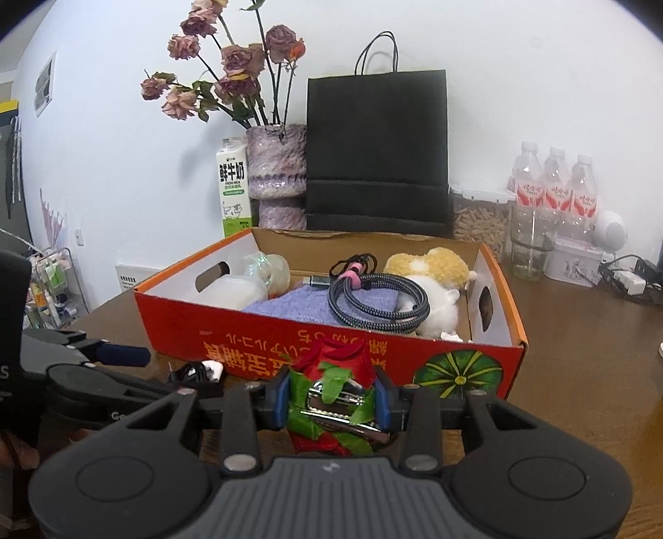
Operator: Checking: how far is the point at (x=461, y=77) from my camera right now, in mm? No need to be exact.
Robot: Somewhere near 444 mm.
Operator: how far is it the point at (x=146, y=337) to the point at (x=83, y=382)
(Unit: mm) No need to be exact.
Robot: 214 mm
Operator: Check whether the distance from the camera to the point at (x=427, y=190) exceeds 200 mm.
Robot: yes
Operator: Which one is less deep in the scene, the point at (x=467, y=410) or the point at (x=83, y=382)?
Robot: That would be the point at (x=467, y=410).
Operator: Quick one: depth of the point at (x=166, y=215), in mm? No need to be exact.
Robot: Looks like 868 mm.
